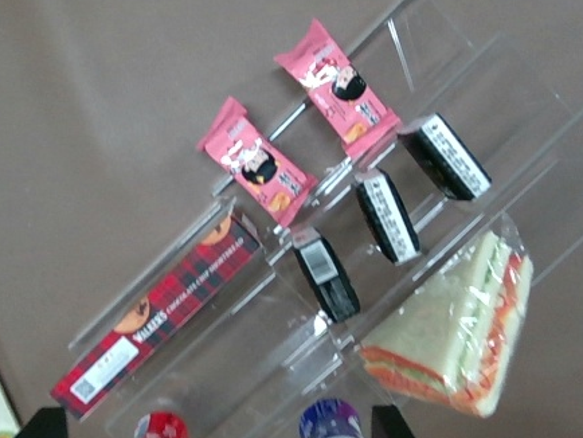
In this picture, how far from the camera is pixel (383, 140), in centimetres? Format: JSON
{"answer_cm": 51}
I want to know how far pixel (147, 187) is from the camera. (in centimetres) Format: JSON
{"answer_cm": 55}
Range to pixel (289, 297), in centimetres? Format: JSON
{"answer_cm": 56}
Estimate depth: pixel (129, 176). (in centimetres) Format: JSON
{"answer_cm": 54}
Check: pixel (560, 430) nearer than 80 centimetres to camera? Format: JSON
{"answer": true}
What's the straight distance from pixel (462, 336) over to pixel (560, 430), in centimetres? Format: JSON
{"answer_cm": 37}
